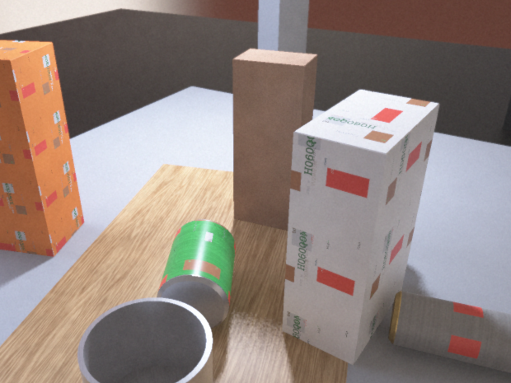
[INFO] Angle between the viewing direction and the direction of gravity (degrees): 61 deg
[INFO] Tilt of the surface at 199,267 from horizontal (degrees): 10 deg
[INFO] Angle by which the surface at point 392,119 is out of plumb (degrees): 90 deg
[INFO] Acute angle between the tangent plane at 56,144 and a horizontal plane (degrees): 90 deg
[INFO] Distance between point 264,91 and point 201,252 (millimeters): 216 mm
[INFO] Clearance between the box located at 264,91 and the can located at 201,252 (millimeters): 108 mm
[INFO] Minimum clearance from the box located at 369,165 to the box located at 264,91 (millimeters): 88 mm
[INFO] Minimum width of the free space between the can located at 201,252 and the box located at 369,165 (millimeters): 54 mm
